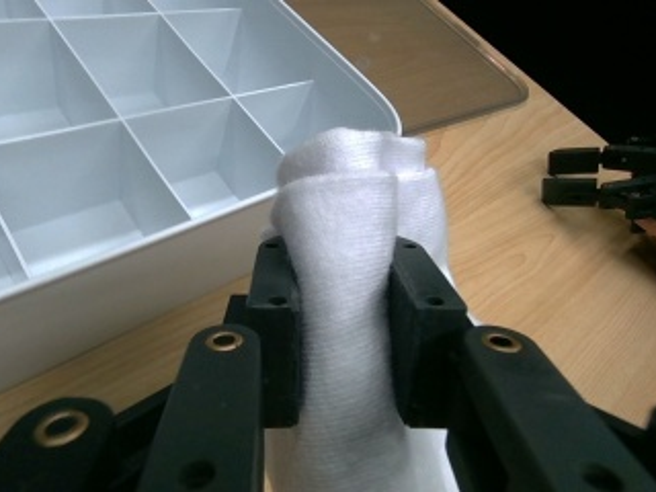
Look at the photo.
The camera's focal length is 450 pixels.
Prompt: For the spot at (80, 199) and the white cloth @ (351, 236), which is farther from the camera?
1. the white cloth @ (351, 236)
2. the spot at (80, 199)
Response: 2

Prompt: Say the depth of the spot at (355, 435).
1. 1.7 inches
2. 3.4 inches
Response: 2

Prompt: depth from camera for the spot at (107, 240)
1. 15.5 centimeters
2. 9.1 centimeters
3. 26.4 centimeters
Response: 3

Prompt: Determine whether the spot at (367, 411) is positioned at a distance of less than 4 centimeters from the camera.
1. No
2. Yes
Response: 1

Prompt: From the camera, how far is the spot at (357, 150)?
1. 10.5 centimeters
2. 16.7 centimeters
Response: 1

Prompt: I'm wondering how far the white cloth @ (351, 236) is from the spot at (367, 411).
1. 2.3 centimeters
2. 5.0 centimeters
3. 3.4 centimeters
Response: 3

